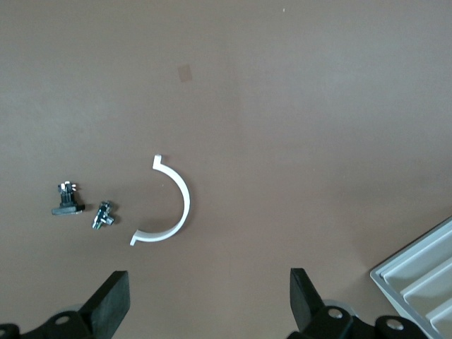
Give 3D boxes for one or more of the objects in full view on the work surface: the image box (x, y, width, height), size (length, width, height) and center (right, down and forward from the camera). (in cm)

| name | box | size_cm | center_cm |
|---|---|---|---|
| black metal connector | [92, 201, 23, 29] | [6.2, 3.7, 1.6] | [-24.5, 9.7, 56.0] |

